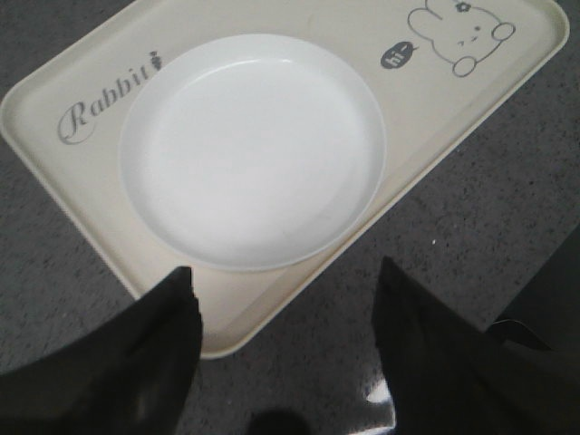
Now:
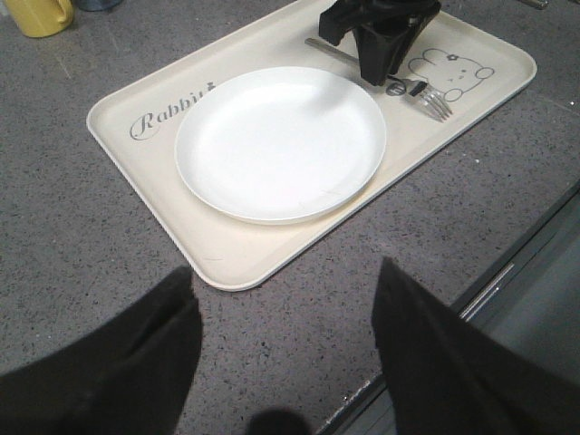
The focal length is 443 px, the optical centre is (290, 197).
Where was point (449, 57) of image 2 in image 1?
[458, 7]
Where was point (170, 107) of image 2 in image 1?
[106, 92]
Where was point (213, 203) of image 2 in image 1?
[177, 240]
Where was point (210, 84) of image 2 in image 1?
[154, 55]
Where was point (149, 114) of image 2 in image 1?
[80, 104]
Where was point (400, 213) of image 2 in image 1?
[403, 239]
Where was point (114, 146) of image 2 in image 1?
[43, 153]
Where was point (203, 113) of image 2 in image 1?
[152, 106]
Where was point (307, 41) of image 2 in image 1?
out of view
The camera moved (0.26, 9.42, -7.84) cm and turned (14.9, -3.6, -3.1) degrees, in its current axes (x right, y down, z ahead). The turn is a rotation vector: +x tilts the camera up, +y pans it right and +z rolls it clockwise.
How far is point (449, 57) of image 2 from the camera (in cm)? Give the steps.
Same point in image 1: (458, 7)
Lens distortion: small
Without the rotation = (458, 7) rotated by (-14.9, 3.6, 3.1) degrees = (484, 139)
Disparity in y = 139 - 57 = 82 px
Pixels from centre = 139 - 197 = -58 px
Depth = (focal length × move down - pixels from centre × move ahead) / disparity = (443 × 9.42 - (-58) × (-7.84)) / 82 = (4173.06 - 454.72) / 82 = 3718.34 / 82 = 45.3 cm
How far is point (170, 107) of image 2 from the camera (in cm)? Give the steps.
Same point in image 1: (106, 92)
Lens distortion: small
Without the rotation = (106, 92) rotated by (-14.9, 3.6, 3.1) degrees = (145, 202)
Disparity in y = 202 - 107 = 95 px
Pixels from centre = 202 - 197 = 5 px
Depth = (focal length × move down - pixels from centre × move ahead) / disparity = (443 × 9.42 - 5 × (-7.84)) / 95 = (4173.06 - (-39.2)) / 95 = 4212.26 / 95 = 44.3 cm
